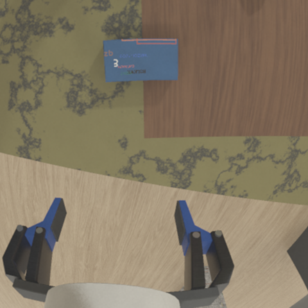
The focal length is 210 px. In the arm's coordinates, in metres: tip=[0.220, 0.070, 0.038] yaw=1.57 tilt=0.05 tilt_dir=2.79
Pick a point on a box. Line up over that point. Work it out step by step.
Box: at (140, 60)
Where the gripper would land: (124, 135)
Gap right in the picture ≈ 0.019 m
Gap up in the picture ≈ 0.098 m
Picture right, in the arm's axes = (cos(yaw), sin(yaw)) = (cos(1.57), sin(1.57)) = (0.001, 1.000)
Picture up, in the arm's axes = (-sin(yaw), cos(yaw)) = (-1.000, 0.001)
Move = gap right × picture right + gap up × picture up = 0.019 × (0.001, 1.000) + 0.098 × (-1.000, 0.001) = (-0.098, 0.019) m
New position = tip + move = (0.220, 0.070) + (-0.098, 0.019) = (0.122, 0.089) m
Distance to move = √((-0.098)² + 0.019²) = 0.100 m
Already lined up (within 0.02 m)? 0.100 ≥ 0.02, so no
